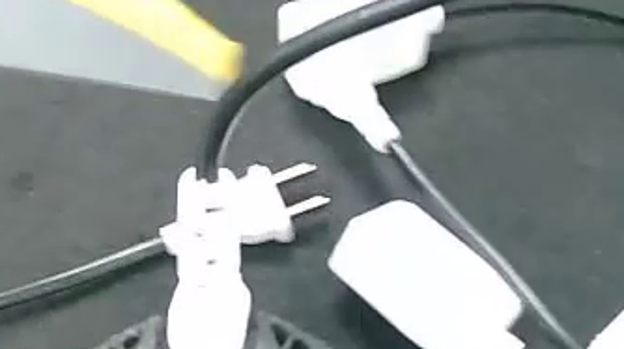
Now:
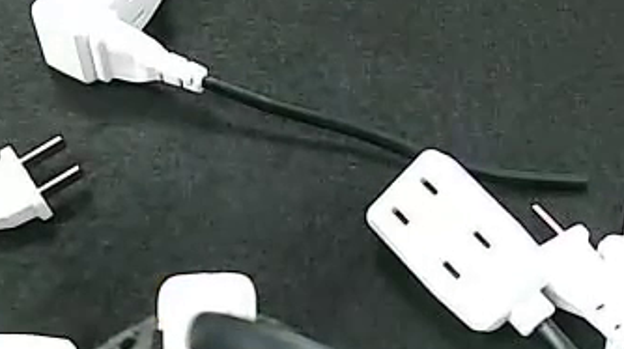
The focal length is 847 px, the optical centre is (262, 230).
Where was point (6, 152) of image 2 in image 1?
[256, 169]
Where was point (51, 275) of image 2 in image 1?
[281, 297]
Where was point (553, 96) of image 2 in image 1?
out of view
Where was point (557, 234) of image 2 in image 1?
out of view
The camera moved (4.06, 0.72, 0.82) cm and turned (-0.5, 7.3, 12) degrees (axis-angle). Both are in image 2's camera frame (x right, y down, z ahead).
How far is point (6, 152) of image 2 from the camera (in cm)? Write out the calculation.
Match in image 1: (256, 169)
Lens distortion: small
Without the rotation = (256, 169) rotated by (0.5, -7.3, -12) degrees = (135, 175)
Parallax in x = 135 - 6 = 129 px
Pixels from centre = 135 - 262 = -127 px
Depth = (focal length * move right - pixels from centre * move ahead) / parallax = (847 * 4.06 - (-127) * 0.82) / 129 = (3438.82 - (-104.14)) / 129 = 3542.96 / 129 = 27.5 cm
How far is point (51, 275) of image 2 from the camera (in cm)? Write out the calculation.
Match in image 1: (281, 297)
Lens distortion: small
Without the rotation = (281, 297) rotated by (0.5, -7.3, -12) degrees = (186, 296)
Parallax in x = 186 - 51 = 135 px
Pixels from centre = 186 - 262 = -76 px
Depth = (focal length * move right - pixels from centre * move ahead) / parallax = (847 * 4.06 - (-76) * 0.82) / 135 = (3438.82 - (-62.32)) / 135 = 3501.14 / 135 = 25.9 cm
